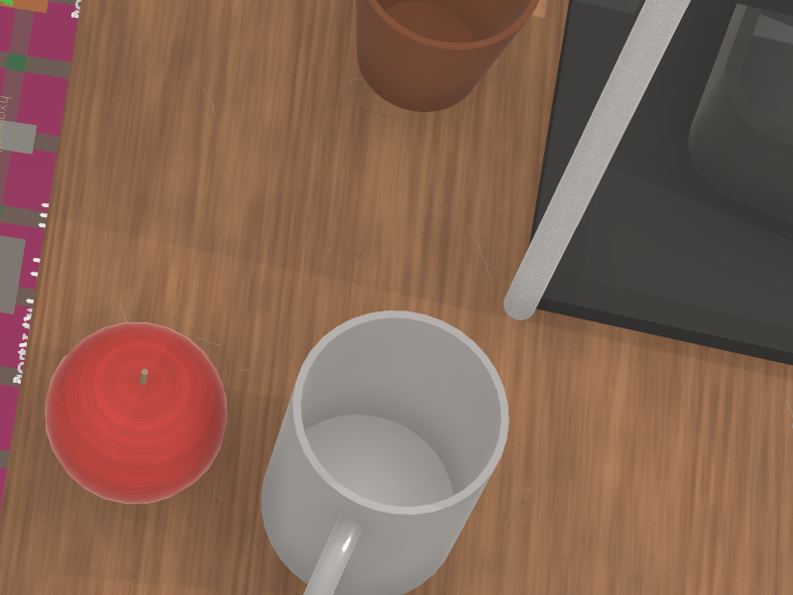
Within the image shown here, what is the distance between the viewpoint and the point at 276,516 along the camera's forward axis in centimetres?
112.9

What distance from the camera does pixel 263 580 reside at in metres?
1.145

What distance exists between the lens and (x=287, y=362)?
1.184 meters

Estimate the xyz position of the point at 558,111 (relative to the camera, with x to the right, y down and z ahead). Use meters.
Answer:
(0.070, -0.080, 1.238)

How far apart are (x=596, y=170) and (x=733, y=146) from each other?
138 mm

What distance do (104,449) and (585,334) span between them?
225 millimetres

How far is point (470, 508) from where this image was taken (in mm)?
1090

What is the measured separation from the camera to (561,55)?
125.8cm

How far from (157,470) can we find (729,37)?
1.057ft

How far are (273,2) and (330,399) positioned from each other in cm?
19.8

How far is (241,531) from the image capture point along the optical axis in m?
1.152

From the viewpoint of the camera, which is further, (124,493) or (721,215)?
(721,215)

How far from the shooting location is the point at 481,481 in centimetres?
106.4

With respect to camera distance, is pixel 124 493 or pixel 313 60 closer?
pixel 124 493

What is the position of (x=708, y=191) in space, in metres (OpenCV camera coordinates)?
(0.133, -0.045, 1.233)

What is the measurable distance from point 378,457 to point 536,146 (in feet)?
0.539

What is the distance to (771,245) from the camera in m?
1.228

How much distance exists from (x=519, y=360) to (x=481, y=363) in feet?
0.387

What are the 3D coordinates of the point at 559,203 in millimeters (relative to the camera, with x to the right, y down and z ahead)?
(63, -36, 1112)

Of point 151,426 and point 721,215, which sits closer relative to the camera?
point 151,426

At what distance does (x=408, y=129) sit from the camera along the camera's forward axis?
1.236 meters
